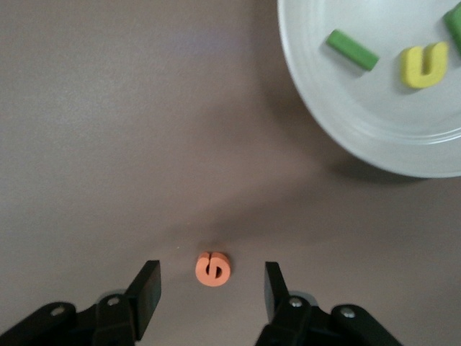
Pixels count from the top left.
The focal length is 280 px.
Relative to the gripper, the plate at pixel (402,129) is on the right.
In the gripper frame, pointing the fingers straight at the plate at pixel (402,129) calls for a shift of 12.0 cm to the right and 8.6 cm up.
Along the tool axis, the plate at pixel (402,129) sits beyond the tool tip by 2.2 cm.
